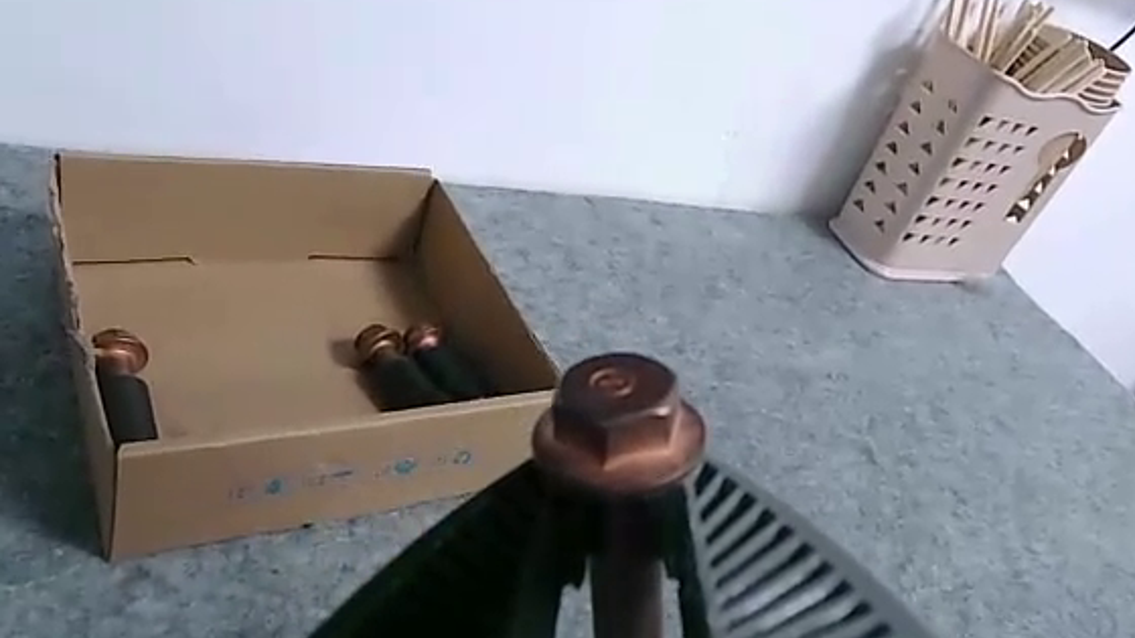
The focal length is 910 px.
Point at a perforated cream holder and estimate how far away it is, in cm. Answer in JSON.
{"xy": [984, 154], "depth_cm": 58.4}
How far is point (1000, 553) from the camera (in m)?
0.453
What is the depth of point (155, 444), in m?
0.251
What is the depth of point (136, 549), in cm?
27.5
